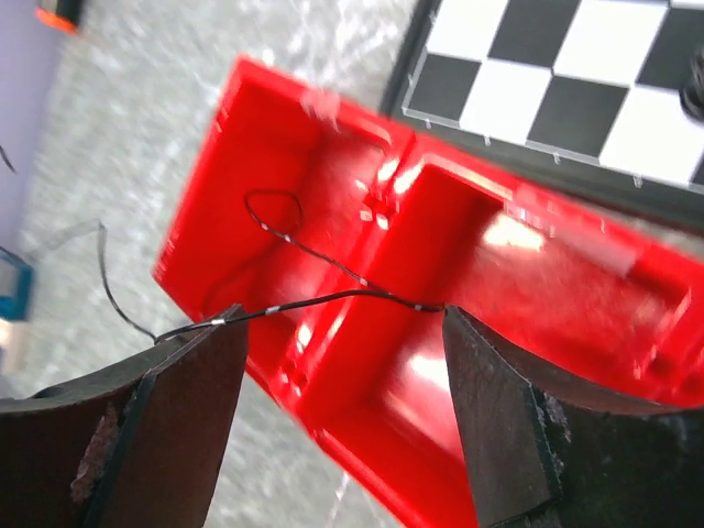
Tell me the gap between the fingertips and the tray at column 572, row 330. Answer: 13.1 cm
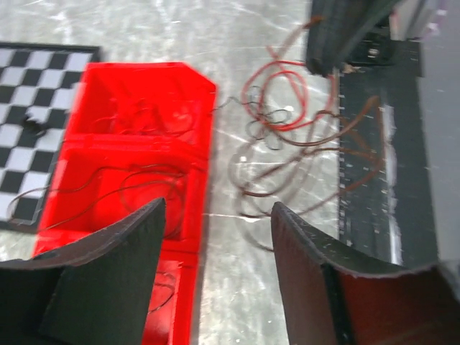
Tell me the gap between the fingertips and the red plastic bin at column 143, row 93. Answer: 33.9 cm
